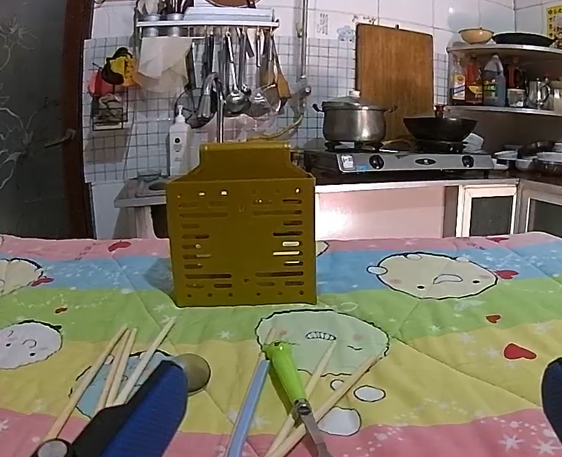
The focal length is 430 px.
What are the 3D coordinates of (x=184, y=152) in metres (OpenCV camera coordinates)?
(-0.401, -0.307, 1.716)

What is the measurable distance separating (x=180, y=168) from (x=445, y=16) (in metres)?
1.559

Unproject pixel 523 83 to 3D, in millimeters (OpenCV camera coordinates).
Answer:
(1220, -769, 1874)

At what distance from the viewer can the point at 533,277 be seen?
0.440 metres

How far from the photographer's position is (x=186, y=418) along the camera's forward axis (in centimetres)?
26.0

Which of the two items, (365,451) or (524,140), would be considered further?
(524,140)

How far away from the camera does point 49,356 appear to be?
334 millimetres

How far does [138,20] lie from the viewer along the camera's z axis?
153.1cm

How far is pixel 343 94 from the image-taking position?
1.913m

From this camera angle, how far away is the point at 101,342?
1.191 ft

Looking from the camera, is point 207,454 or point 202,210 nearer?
point 207,454

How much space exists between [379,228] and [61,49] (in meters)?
1.514

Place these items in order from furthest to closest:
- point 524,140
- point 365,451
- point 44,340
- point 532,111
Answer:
point 524,140 → point 532,111 → point 44,340 → point 365,451

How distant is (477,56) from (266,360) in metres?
2.173

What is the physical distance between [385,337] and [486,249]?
0.937 ft

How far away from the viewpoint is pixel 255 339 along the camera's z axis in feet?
1.186

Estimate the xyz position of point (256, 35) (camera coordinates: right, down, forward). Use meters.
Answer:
(-0.129, -0.821, 1.716)

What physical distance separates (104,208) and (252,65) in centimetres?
86.1

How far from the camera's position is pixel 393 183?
1410mm

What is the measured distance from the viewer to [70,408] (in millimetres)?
262

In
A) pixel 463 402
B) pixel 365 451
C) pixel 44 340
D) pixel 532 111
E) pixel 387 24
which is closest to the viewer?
pixel 365 451

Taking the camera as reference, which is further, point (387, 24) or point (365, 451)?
point (387, 24)

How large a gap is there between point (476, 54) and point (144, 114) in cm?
165.3
